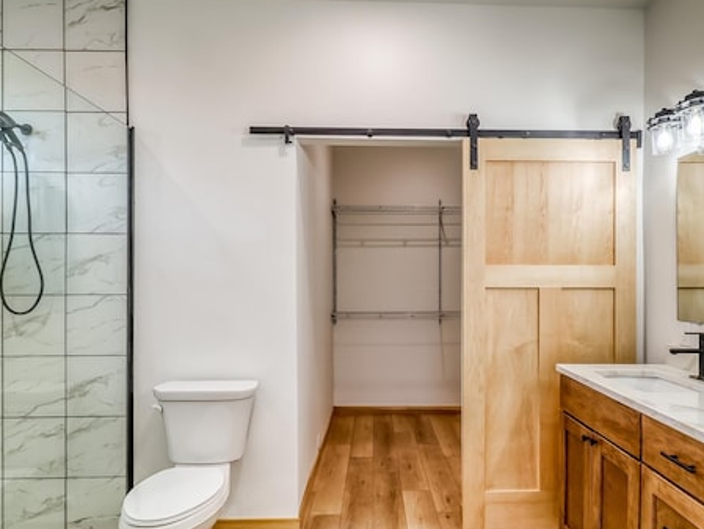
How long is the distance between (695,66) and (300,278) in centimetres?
217

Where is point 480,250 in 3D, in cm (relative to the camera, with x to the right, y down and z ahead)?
(68, -7, 226)

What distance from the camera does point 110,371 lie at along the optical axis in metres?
2.39

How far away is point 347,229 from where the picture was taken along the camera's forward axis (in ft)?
14.1

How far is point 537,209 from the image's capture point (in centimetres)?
227

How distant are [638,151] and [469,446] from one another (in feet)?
5.94

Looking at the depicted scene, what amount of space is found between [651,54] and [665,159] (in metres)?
0.61

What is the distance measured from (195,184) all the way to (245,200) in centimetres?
27

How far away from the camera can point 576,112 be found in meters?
2.31

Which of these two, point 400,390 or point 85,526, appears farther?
point 400,390

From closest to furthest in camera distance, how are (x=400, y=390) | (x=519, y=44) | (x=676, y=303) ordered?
1. (x=676, y=303)
2. (x=519, y=44)
3. (x=400, y=390)

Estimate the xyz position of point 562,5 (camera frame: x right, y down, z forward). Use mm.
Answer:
(1128, -1376, 2338)

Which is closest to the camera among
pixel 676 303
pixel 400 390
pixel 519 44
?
pixel 676 303

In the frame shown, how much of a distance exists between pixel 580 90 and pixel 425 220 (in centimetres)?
208

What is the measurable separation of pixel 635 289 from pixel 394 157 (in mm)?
2604

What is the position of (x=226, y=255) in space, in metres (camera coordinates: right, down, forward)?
(-0.64, -0.04, 2.38)

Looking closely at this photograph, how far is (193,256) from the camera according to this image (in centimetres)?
239

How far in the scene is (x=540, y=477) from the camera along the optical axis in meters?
2.18

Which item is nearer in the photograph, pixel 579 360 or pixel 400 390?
pixel 579 360

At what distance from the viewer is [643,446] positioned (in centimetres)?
139

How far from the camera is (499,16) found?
7.75 feet

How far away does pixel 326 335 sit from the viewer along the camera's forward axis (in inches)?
147
